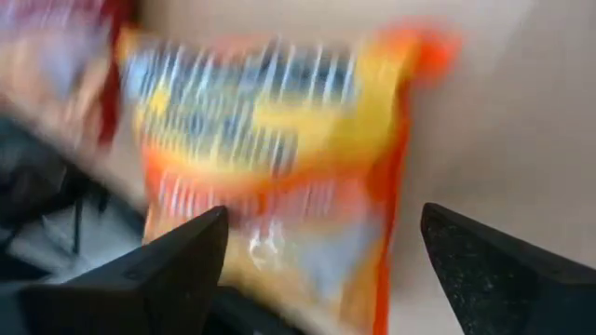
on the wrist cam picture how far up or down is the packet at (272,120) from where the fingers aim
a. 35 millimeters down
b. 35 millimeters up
b
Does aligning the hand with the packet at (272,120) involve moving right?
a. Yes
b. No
b
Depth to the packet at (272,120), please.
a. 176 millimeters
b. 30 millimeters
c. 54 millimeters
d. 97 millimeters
d
